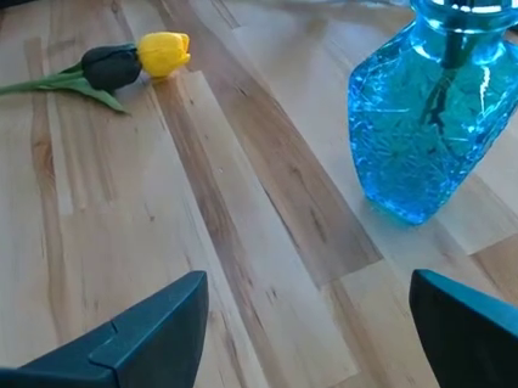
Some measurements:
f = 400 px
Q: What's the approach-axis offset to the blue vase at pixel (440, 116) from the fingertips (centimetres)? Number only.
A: 7.6
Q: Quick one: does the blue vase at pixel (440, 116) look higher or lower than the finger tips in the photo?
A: higher
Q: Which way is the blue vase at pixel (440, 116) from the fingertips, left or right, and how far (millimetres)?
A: right: 58
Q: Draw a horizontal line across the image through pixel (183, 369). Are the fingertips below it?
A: no
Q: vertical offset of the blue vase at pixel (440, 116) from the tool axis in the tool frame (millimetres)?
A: up: 39
